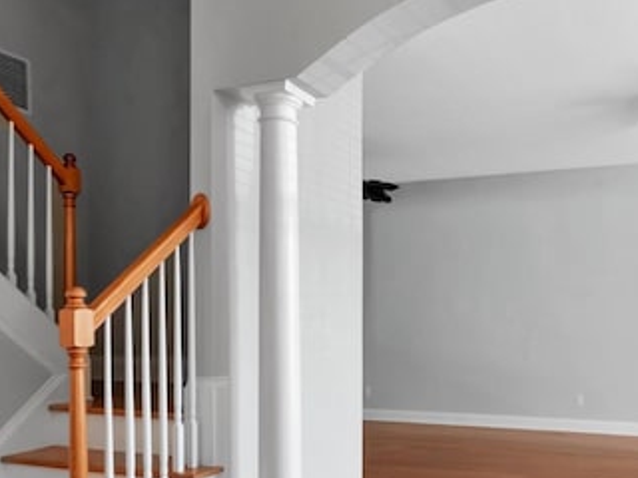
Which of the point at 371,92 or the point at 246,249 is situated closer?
the point at 246,249

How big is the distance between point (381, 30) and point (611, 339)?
200 inches

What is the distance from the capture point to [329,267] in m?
3.48

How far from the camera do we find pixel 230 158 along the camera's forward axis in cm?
281

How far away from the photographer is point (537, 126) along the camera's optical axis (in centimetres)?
542

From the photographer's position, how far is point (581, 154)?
616cm

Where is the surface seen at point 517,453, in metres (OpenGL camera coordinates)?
(1.80, -1.96, -5.31)

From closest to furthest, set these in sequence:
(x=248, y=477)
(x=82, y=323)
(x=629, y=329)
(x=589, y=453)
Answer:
1. (x=82, y=323)
2. (x=248, y=477)
3. (x=589, y=453)
4. (x=629, y=329)

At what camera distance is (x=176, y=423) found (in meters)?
2.63

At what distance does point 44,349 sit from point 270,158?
1483mm

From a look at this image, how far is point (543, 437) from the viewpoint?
606 centimetres

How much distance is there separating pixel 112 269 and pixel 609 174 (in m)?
4.99

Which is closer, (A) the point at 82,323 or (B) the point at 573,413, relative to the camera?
(A) the point at 82,323

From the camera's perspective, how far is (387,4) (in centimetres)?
242

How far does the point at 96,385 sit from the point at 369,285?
4.49m

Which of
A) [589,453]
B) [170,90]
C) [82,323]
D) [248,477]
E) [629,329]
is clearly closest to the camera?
[82,323]

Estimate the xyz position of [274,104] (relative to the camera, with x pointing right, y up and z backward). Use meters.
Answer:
(-0.15, 0.52, -2.68)

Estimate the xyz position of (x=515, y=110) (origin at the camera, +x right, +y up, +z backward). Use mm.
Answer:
(1605, 1036, -5053)

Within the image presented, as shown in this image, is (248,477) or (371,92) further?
(371,92)

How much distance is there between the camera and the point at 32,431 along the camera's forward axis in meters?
3.09

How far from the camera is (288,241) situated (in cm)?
262

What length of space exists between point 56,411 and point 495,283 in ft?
16.6

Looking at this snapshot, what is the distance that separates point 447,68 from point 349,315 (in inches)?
72.3
